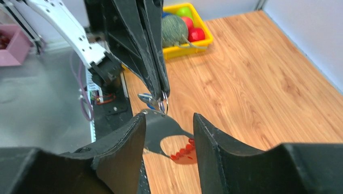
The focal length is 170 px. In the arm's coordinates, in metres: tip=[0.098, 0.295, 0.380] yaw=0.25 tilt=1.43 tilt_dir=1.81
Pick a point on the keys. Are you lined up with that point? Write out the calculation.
Keys: at (149, 98)
Where the gripper would land if lowered straight down: (163, 175)
Gap right in the picture ≈ -0.014 m
Gap up in the picture ≈ 0.023 m
Picture right, in the arm's axes = (cos(yaw), sin(yaw)) = (cos(0.25), sin(0.25)) = (0.969, 0.247)
Picture up, in the arm's axes = (-sin(yaw), cos(yaw)) = (-0.247, 0.969)
Move = gap right × picture right + gap up × picture up = -0.014 × (0.969, 0.247) + 0.023 × (-0.247, 0.969) = (-0.019, 0.019) m
Target = tip + move = (0.098, 0.295) + (-0.019, 0.019) = (0.079, 0.314) m
Distance to move = √((-0.019)² + 0.019²) = 0.027 m
Lined up (within 0.02 m)? 0.027 ≥ 0.02, so no
